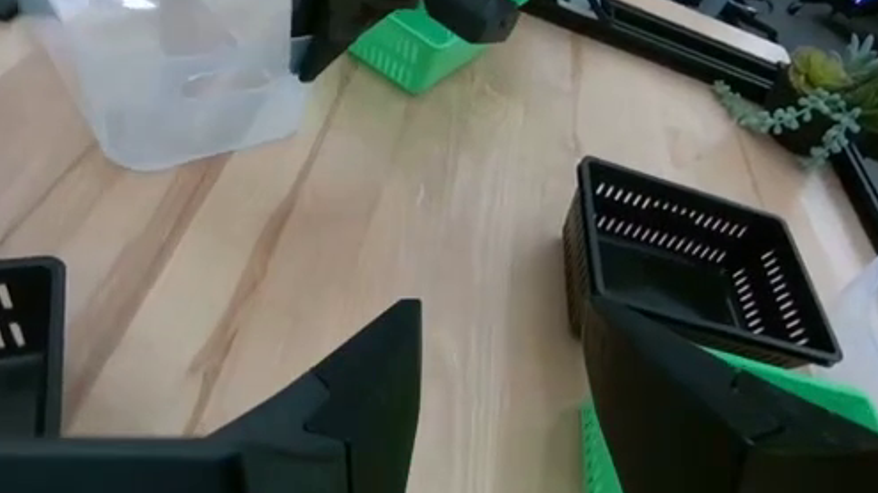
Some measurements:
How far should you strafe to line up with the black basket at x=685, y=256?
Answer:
right: 16.0 centimeters
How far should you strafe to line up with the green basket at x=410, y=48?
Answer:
left: 3.7 centimeters
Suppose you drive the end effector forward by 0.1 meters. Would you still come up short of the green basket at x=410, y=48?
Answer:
yes
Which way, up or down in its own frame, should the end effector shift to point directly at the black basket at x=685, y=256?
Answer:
down
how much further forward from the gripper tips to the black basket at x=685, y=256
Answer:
28.0 centimeters
